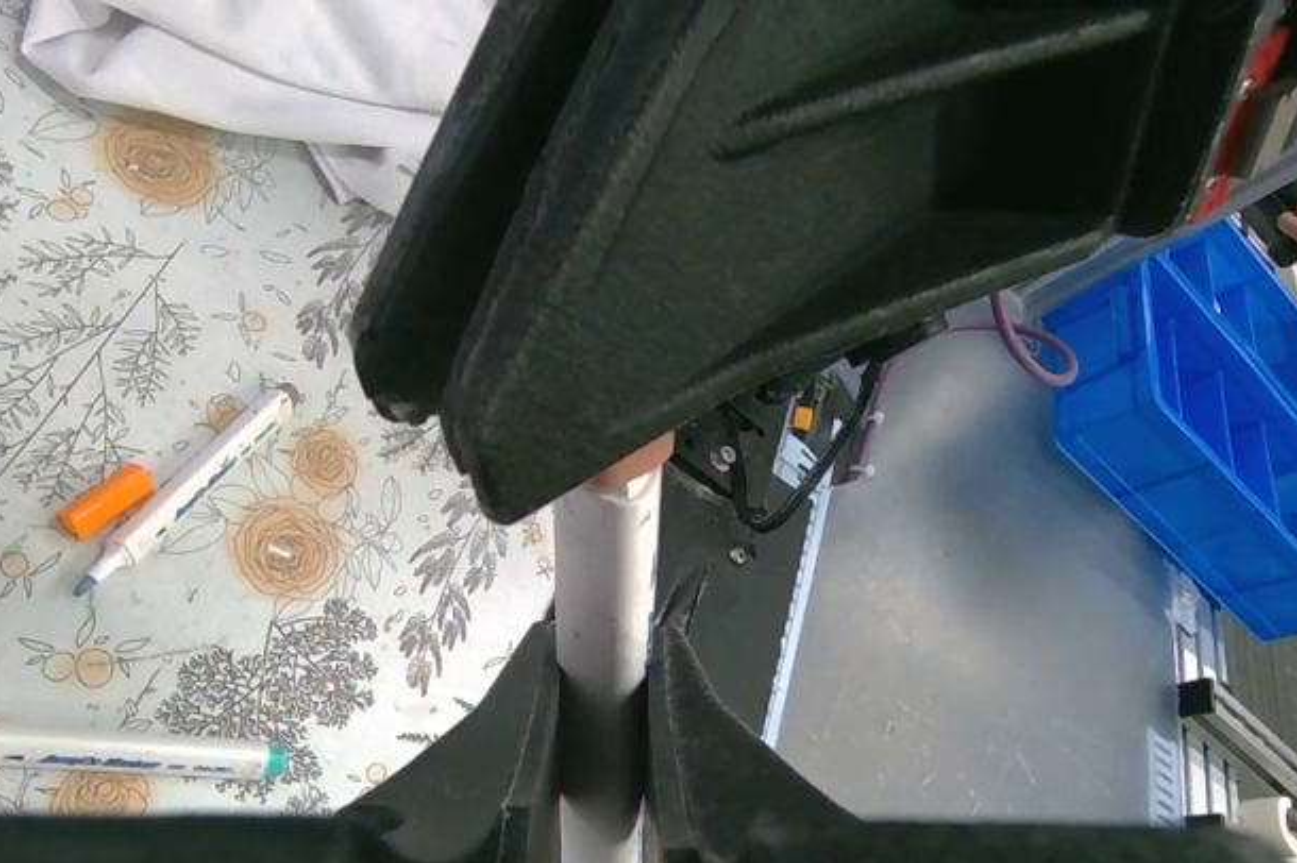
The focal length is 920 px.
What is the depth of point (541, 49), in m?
0.078
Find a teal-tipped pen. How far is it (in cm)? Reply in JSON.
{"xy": [79, 749], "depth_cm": 27.9}
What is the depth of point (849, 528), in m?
0.545
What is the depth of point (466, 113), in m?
0.081
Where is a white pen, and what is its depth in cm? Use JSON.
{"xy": [609, 617], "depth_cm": 10.8}
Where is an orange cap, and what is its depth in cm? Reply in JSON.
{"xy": [107, 504], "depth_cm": 30.9}
